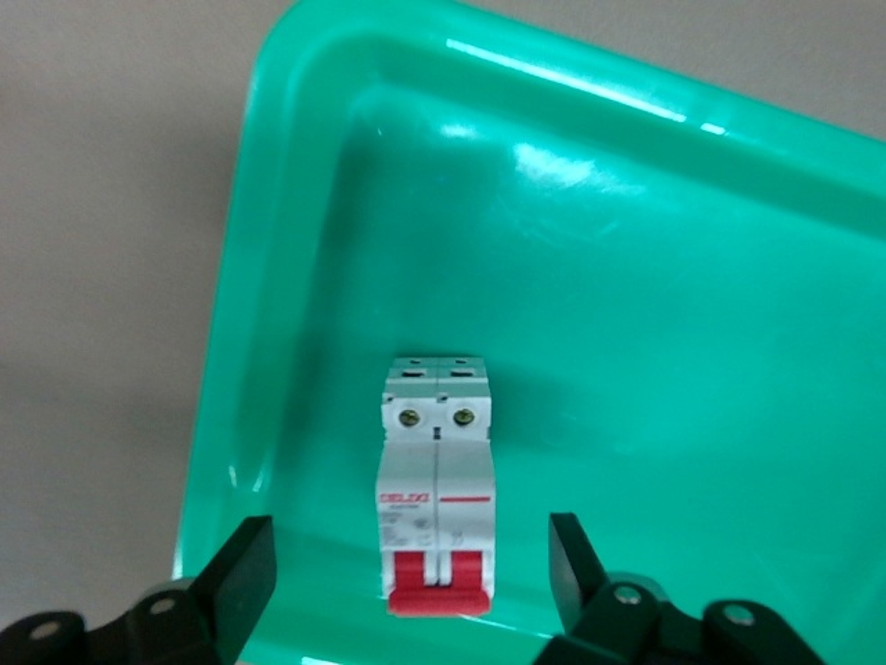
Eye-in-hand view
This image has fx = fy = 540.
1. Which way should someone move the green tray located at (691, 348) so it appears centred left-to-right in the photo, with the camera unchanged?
left
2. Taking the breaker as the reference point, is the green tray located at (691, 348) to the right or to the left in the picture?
right
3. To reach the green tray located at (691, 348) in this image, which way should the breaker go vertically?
up
